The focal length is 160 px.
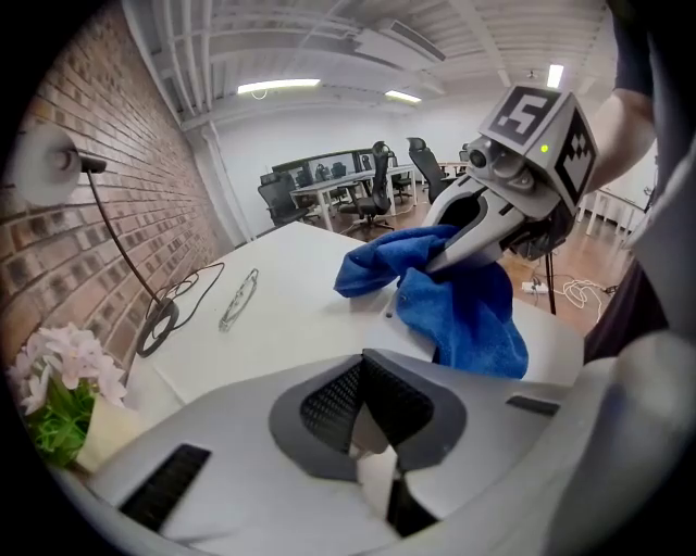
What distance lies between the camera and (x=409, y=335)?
0.117 metres

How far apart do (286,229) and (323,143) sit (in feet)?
13.375

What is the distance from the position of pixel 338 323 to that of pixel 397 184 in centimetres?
367.6

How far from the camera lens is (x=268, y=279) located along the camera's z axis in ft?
0.970

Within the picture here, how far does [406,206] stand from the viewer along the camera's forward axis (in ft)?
10.267

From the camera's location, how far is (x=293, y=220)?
7.991 ft

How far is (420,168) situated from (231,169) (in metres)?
3.344

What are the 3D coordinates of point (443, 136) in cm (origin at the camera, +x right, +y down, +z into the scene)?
(209.7, -349.8, 323.9)

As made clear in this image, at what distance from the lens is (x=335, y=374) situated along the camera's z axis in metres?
0.076

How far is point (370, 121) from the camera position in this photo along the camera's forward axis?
362.5cm

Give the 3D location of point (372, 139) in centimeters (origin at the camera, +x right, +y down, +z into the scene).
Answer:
(30.6, -375.2, 390.0)

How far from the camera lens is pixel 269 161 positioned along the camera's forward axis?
9.140ft

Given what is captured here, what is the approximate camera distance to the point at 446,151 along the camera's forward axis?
3458 mm

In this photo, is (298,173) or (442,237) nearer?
(442,237)

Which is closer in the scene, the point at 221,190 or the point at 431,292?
the point at 431,292

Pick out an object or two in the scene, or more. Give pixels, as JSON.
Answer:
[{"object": "cloth", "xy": [468, 316]}]

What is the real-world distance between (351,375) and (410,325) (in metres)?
0.055

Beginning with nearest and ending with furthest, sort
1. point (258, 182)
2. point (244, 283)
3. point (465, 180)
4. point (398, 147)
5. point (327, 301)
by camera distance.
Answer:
point (465, 180), point (327, 301), point (244, 283), point (258, 182), point (398, 147)
